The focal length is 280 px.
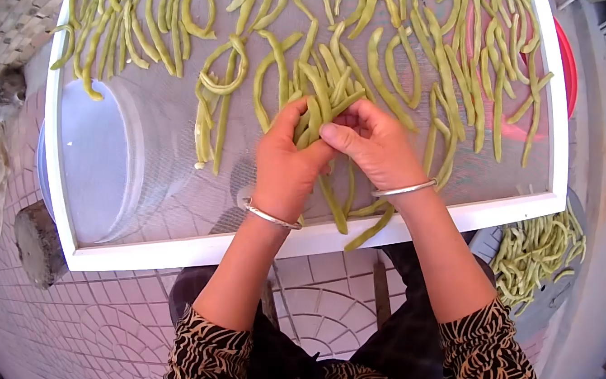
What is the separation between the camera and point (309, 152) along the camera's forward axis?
254mm

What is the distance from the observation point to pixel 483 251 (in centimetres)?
50.5

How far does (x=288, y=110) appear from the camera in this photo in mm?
264

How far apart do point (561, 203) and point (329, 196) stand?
0.419 metres

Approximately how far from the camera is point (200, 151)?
35.4 cm

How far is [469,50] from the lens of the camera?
318mm

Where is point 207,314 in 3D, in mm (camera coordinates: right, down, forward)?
(-99, 119, 245)

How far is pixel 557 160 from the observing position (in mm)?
328

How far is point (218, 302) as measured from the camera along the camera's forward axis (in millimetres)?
247

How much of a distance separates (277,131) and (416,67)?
22.5 centimetres

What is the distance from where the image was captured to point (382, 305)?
0.647m

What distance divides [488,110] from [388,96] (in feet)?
0.529

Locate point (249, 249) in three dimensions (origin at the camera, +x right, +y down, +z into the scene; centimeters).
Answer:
(-4.8, 5.2, 24.3)

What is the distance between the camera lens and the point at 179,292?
314 millimetres

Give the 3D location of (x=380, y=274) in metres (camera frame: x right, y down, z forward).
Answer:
(0.214, 0.239, 0.741)

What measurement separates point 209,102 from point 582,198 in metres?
1.386
